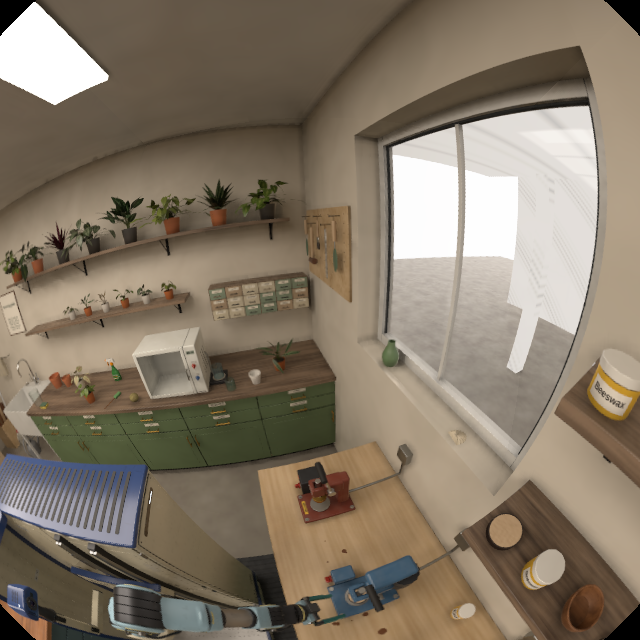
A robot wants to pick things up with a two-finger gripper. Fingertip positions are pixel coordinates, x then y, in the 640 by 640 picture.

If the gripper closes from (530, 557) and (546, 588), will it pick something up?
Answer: Yes

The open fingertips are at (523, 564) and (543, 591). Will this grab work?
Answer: Yes

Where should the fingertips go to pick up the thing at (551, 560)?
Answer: [[535, 552], [546, 590]]

